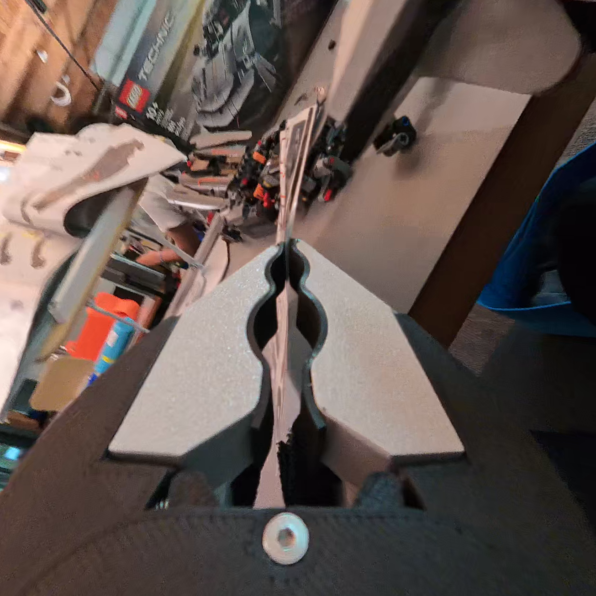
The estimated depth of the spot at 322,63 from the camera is 539 mm.
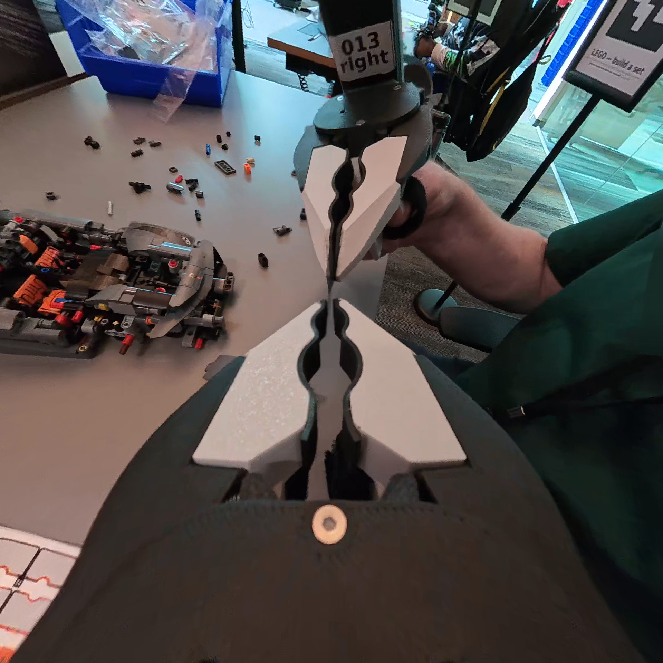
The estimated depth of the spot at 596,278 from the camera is 270 mm.
